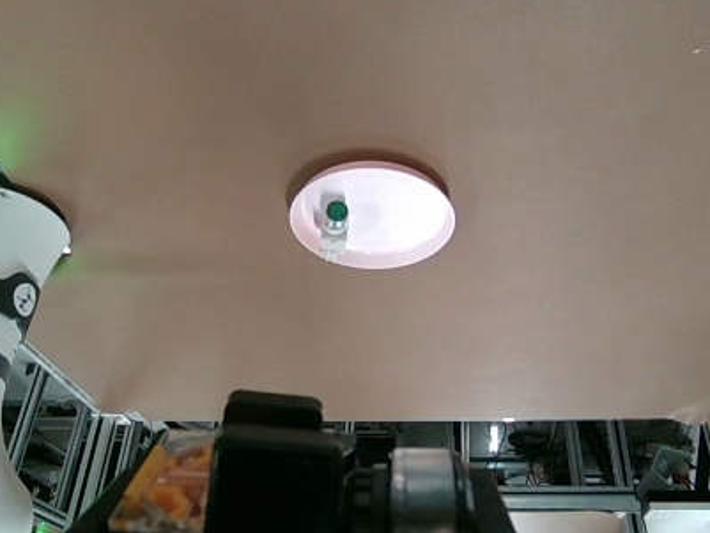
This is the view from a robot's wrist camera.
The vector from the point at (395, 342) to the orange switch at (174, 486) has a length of 919 millimeters.
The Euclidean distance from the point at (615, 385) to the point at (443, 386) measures 282 millimeters.
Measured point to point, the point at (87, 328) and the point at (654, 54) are 858 millimeters apart.
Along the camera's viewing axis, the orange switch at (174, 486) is 131 millimeters out.
